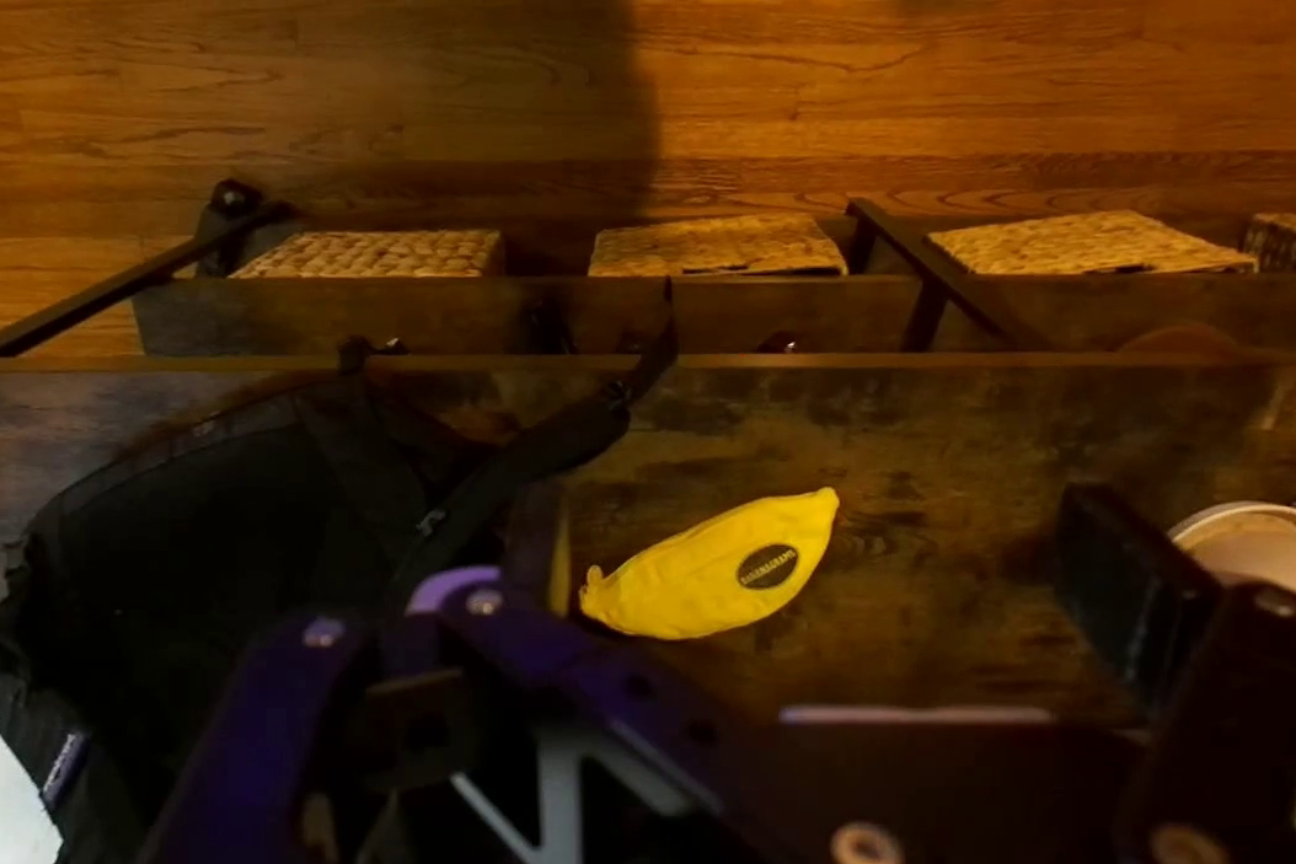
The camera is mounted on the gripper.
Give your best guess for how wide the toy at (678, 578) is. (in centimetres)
8.6 centimetres
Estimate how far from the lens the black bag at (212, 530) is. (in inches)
25.1 inches
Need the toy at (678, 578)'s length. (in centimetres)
19.5 centimetres
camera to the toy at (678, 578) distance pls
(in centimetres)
69.4 centimetres
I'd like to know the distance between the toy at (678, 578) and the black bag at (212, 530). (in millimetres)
338 millimetres
